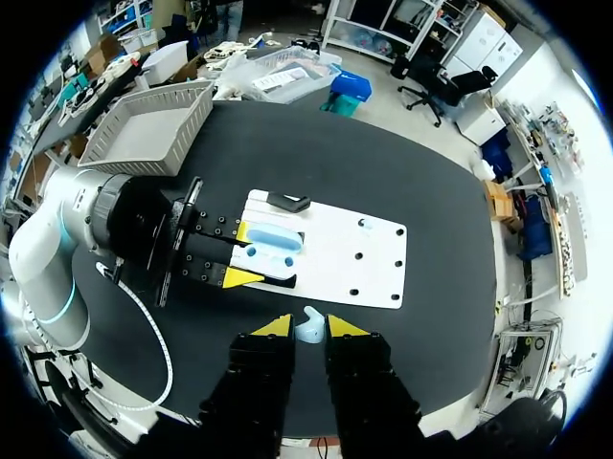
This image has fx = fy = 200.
In the real scene, the spot at pixel 263,89 and the spot at pixel 419,221 are separated by 0.662 m, point to point.
Seen from the camera, of the spot at pixel 382,126 and the spot at pixel 381,179 the further one is the spot at pixel 382,126.
In terms of distance to the camera, between the spot at pixel 419,221 and the spot at pixel 435,139 the larger belongs to the spot at pixel 435,139.
